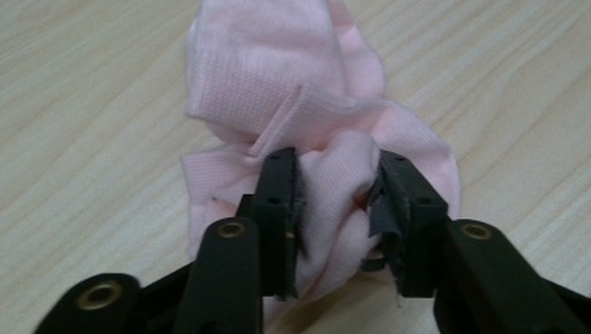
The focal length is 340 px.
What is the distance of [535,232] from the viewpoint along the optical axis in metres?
0.11

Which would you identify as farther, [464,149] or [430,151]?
[464,149]

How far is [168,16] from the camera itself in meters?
0.15

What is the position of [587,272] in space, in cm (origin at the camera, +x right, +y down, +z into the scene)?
(9.4, 3.4, 10.6)

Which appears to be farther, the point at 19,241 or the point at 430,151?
the point at 19,241

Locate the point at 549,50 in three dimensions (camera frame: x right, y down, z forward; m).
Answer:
(0.103, -0.047, 0.131)

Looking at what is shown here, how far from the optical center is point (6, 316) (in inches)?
4.63

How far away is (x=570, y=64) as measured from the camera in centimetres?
12.8

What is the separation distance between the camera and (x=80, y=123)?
0.452 feet

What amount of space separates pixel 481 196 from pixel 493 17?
7.8cm

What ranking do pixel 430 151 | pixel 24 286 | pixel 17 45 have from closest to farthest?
pixel 430 151 < pixel 24 286 < pixel 17 45

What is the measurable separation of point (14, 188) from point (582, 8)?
0.785ft

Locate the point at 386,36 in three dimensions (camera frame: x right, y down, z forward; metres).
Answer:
(0.038, -0.055, 0.139)

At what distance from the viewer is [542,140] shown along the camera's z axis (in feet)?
0.39

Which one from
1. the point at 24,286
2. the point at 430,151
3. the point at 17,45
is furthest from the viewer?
the point at 17,45

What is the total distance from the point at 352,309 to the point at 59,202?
0.11 metres

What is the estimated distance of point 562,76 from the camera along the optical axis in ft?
0.42

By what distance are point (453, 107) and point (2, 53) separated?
0.634 ft

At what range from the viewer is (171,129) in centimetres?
13.4

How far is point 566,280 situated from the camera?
0.11 meters

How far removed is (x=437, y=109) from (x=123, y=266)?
5.03 inches

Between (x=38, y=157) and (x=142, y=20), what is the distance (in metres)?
0.07
